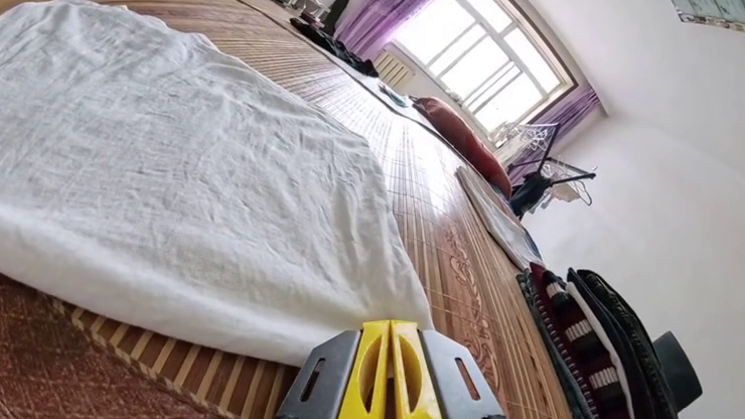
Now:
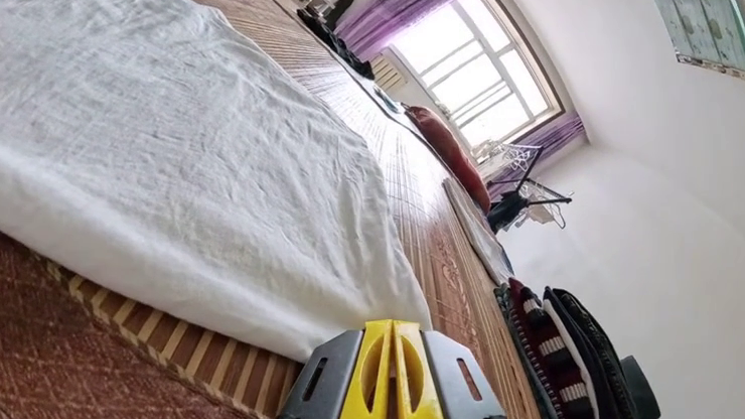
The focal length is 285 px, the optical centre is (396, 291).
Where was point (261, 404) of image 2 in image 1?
[247, 410]
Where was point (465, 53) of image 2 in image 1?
[469, 38]
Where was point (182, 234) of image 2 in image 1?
[164, 260]
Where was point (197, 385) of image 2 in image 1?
[184, 395]
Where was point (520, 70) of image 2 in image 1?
[527, 48]
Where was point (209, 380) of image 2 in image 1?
[196, 390]
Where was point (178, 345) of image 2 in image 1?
[167, 360]
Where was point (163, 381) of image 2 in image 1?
[153, 392]
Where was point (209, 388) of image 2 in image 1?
[195, 397]
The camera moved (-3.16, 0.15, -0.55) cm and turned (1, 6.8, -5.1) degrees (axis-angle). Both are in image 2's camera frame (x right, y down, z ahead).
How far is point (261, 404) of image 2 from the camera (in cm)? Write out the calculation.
In image 1: (247, 410)
Lens distortion: too large to triangulate
Estimated depth: about 12.3 cm
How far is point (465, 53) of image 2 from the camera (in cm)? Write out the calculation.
In image 1: (469, 38)
Lens distortion: too large to triangulate
Estimated depth: about 324.1 cm
